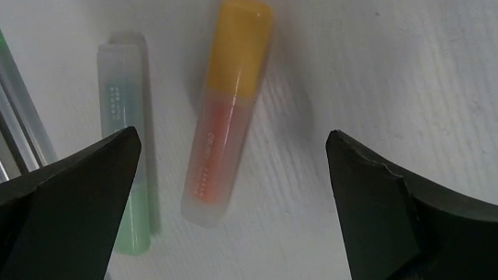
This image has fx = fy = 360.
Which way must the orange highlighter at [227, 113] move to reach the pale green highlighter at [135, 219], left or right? left
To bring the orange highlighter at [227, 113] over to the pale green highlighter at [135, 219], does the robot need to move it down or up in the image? down
